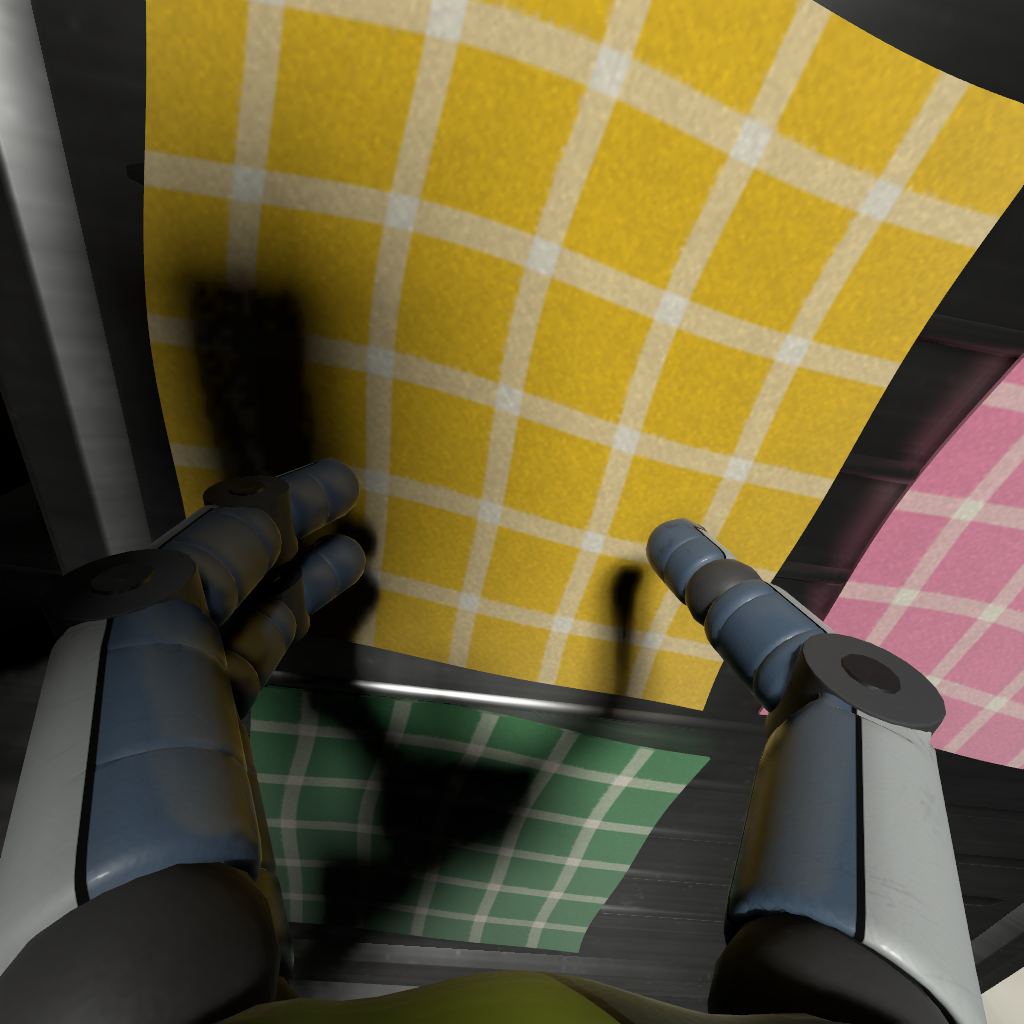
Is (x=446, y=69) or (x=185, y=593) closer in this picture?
(x=185, y=593)

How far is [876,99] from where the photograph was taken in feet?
0.358

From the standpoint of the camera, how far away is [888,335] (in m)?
0.133

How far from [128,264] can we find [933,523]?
27.5 centimetres

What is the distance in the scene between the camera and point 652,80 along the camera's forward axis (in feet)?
0.351

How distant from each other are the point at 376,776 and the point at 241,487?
0.627 feet

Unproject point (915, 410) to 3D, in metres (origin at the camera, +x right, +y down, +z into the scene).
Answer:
(0.133, -0.034, 0.147)

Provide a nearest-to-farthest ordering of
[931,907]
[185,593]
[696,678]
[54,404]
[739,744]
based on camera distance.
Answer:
[931,907], [185,593], [54,404], [696,678], [739,744]

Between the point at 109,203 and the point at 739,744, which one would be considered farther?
the point at 739,744

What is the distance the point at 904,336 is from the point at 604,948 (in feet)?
1.360

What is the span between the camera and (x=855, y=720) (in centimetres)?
6.5

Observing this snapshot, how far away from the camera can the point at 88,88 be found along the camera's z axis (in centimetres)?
10.9

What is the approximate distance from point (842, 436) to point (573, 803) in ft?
0.706

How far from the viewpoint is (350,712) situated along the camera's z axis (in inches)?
8.02

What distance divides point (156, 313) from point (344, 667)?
14.6 centimetres

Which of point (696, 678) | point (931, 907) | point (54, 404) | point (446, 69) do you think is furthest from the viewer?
point (696, 678)

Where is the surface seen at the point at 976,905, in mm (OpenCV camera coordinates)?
(310, 263, 297)

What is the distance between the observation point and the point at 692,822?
251 millimetres

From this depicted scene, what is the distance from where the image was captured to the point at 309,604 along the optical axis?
4.38 inches

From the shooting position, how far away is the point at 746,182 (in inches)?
4.58

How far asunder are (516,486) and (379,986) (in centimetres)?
40.6

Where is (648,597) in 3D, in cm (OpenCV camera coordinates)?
(5.4, 3.4, 17.7)

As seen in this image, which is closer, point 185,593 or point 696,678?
point 185,593
